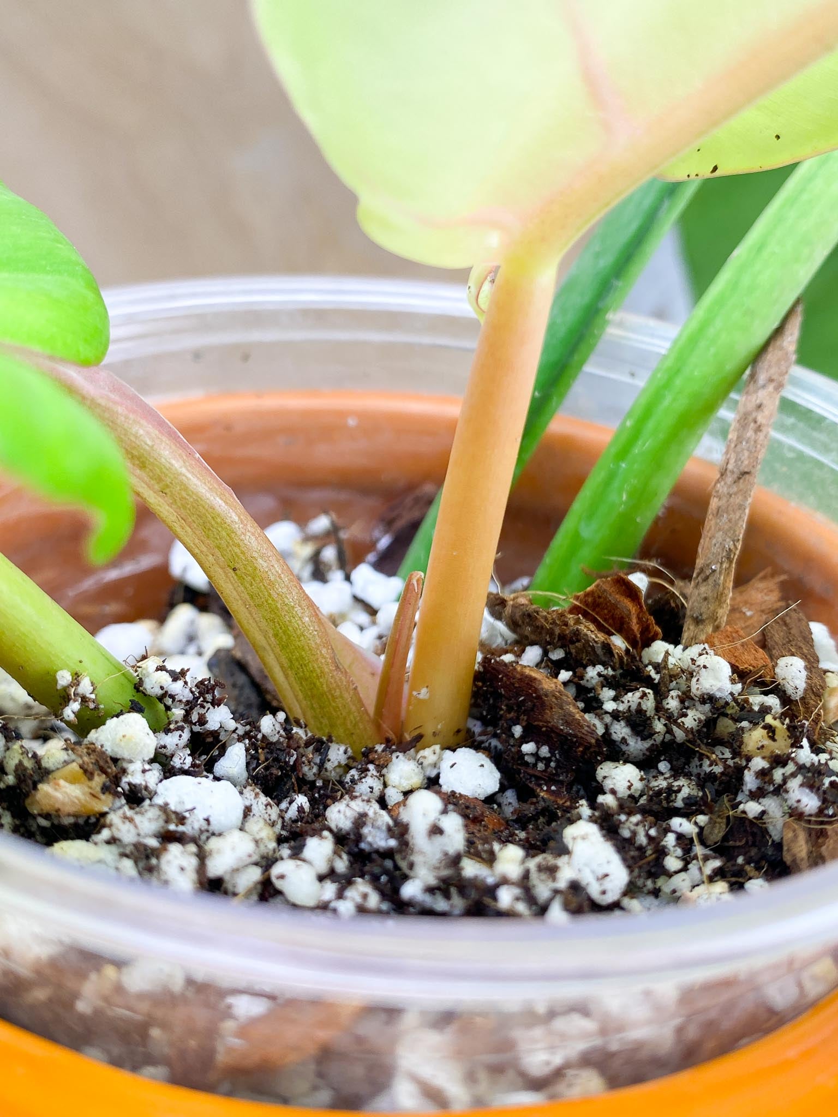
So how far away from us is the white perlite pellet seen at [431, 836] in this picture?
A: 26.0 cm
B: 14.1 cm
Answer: B
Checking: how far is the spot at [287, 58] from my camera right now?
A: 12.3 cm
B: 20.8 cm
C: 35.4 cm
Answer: A
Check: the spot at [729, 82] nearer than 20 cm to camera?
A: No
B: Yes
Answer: B
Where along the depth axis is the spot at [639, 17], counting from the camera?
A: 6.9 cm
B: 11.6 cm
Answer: B
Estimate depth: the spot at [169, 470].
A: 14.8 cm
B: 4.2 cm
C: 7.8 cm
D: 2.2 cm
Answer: A
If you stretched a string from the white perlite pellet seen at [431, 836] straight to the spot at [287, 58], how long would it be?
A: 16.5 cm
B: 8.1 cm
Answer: B
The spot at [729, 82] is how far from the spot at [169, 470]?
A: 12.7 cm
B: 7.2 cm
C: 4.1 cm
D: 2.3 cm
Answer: B
